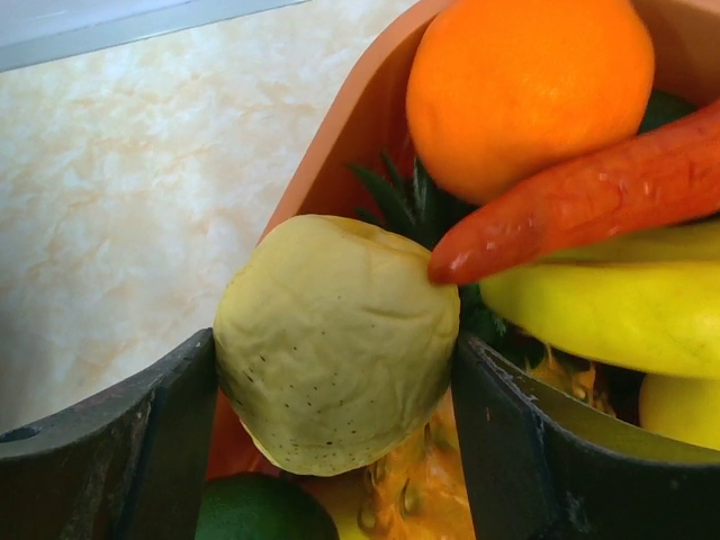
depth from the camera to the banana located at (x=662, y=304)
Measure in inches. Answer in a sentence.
The distance between the lens and the banana located at (x=662, y=304) is 4.9 in.
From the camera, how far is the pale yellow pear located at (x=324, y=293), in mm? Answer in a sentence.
From the viewpoint of this photo, the pale yellow pear located at (x=324, y=293) is 118 mm away.
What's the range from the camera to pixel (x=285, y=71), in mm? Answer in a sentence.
From where the picture was taken, pixel (x=285, y=71) is about 359 mm away.
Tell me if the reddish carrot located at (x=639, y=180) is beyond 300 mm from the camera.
no
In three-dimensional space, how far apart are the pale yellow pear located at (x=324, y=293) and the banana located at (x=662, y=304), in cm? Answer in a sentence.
The distance from the pale yellow pear located at (x=324, y=293) to the banana located at (x=662, y=304) is 8.6 cm.
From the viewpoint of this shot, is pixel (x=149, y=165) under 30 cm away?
no
